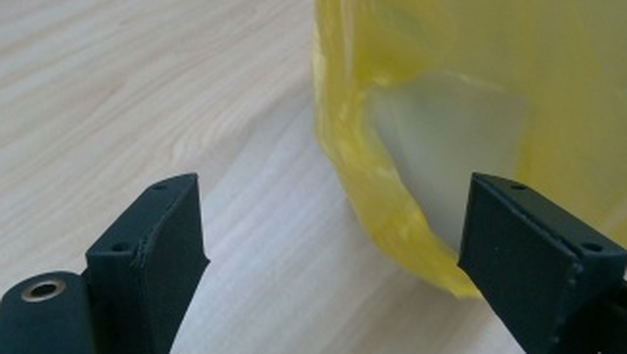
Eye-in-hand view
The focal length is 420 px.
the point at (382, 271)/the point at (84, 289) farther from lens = point at (382, 271)
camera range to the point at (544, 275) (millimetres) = 77
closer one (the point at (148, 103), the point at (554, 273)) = point at (554, 273)
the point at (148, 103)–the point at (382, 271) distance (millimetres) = 177
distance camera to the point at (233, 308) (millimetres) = 179
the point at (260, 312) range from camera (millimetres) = 178
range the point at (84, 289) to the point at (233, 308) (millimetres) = 117
